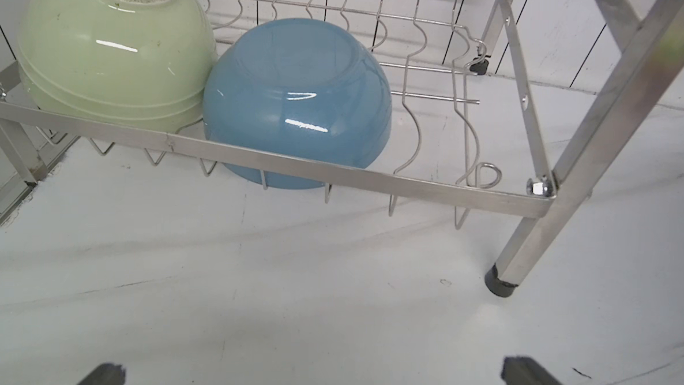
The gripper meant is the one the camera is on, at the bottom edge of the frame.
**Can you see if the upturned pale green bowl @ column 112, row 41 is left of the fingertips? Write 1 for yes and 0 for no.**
1

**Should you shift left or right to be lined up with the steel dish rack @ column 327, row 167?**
Right.

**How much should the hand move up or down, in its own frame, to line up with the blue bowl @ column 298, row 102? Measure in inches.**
Up 1.0 in.

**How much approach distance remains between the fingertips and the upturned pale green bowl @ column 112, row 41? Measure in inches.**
4.9 in.

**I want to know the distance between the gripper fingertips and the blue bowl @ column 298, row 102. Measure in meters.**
0.114 m.

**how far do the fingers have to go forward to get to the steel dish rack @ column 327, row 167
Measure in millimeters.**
92 mm.

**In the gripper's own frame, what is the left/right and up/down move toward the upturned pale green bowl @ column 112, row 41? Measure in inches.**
Left 3.4 in, up 1.9 in.

